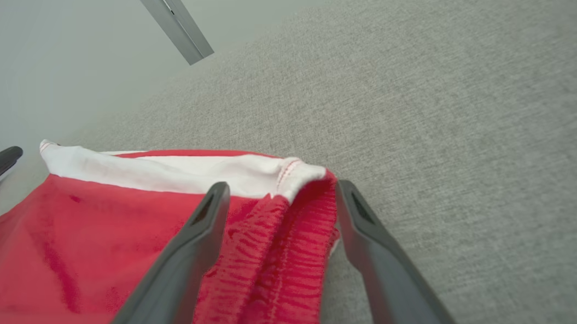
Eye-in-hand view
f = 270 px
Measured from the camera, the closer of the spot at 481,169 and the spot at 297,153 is the spot at 481,169.
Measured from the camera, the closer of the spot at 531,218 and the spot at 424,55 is the spot at 531,218.
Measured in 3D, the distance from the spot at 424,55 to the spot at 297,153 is 9.7 cm.
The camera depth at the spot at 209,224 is 8.3 cm.
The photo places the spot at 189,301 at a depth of 6.8 cm.
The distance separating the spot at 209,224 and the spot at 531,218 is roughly 11.2 cm.
